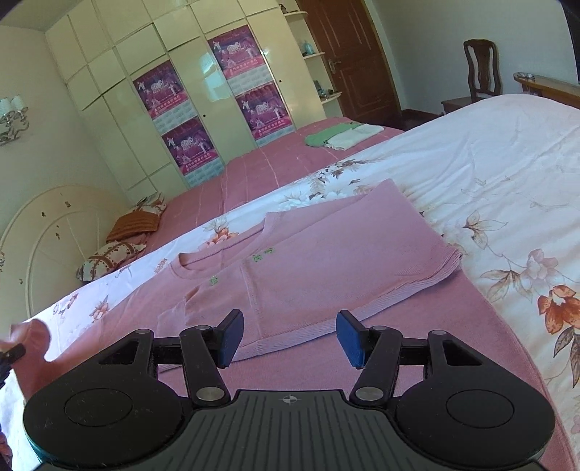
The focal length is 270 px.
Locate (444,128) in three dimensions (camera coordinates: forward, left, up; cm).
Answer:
(47.6, -33.2, 26.7)

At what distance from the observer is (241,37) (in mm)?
1840

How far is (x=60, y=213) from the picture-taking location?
4.061ft

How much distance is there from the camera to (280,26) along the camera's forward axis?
1859mm

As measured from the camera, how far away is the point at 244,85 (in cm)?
210.6

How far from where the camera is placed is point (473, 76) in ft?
5.421

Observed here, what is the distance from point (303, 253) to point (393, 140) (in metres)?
0.358

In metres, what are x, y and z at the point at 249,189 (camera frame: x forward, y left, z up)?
(1.302, 0.203, 0.304)

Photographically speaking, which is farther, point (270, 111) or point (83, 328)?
point (270, 111)

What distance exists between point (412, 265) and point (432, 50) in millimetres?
2991

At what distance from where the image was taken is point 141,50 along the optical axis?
1.635 m

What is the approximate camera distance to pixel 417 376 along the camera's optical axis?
0.526ft

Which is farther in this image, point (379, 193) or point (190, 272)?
point (190, 272)

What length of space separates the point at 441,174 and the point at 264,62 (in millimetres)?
2366

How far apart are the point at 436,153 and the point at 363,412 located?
0.483 m

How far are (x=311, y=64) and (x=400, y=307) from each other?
309.2 centimetres

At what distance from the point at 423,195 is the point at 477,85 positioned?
2498 mm

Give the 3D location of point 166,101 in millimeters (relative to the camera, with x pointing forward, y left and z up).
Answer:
(1989, 1116, 1347)

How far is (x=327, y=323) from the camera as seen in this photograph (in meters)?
0.246

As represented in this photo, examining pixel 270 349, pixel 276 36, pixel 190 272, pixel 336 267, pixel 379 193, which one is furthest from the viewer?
pixel 276 36

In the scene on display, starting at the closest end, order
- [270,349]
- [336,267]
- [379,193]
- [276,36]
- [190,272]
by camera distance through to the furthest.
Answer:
1. [270,349]
2. [336,267]
3. [379,193]
4. [190,272]
5. [276,36]

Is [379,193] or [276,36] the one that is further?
[276,36]

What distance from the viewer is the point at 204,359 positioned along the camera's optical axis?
7.3 cm
